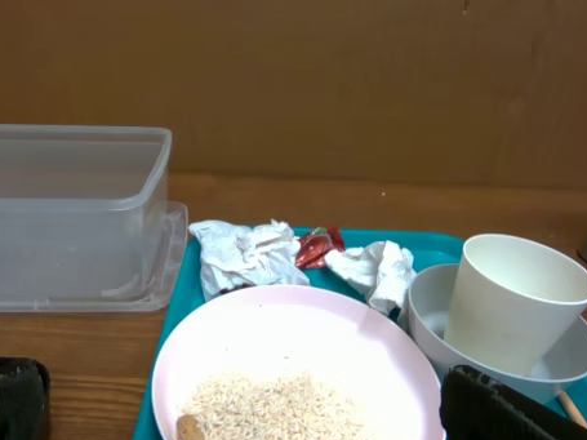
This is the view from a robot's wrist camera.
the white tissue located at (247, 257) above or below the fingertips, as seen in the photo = above
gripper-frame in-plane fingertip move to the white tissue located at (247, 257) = right 0.3 centimeters / down 11.1 centimeters
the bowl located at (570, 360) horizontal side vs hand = right
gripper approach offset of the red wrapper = 29.5 centimeters
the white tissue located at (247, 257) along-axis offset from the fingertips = 25.5 centimeters
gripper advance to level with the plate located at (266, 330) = 18.2 centimeters
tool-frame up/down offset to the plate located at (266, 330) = down 13.4 centimeters
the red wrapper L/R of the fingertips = right
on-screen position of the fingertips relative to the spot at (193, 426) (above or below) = above
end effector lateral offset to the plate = right 1.8 centimeters
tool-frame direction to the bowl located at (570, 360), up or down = down
